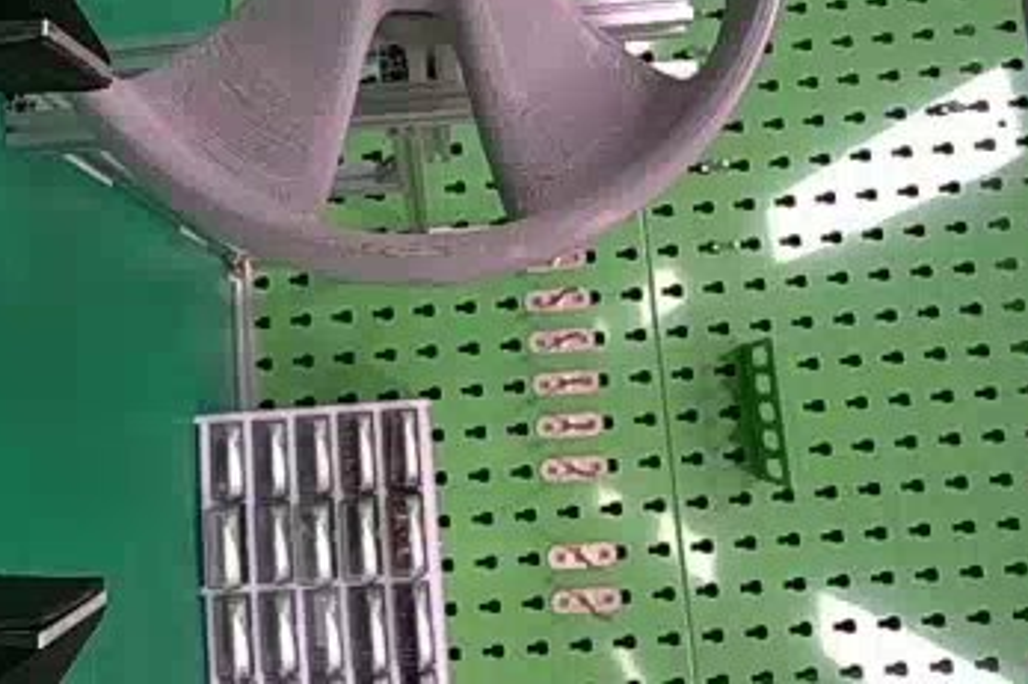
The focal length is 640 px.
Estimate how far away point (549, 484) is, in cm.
74.5
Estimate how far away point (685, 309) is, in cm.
76.3
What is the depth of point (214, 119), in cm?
23.7
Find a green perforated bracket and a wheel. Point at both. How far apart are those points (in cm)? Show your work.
Green perforated bracket: at (762, 436), depth: about 71.3 cm
Wheel: at (223, 125), depth: about 23.7 cm
Gap across the image: about 49.3 cm
Depth gap = 71.3 - 23.7 = 47.6 cm
Distance = sqrt(gap across the image^2 + depth gap^2) = sqrt(49.3^2 + 47.6^2) = 68.5 cm
